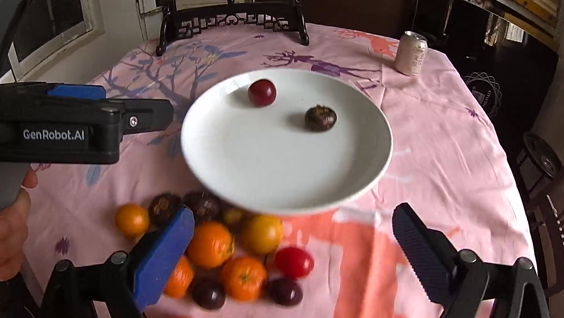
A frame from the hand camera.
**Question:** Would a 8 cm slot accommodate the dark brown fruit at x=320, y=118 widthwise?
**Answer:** yes

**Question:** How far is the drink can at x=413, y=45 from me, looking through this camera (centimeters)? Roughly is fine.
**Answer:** 44 cm

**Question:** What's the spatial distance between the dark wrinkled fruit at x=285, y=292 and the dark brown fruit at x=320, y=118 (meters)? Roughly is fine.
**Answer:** 0.21 m

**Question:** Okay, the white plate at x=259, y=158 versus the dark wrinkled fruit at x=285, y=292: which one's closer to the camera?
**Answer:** the dark wrinkled fruit

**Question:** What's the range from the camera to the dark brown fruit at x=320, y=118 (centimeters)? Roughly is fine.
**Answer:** 30 cm

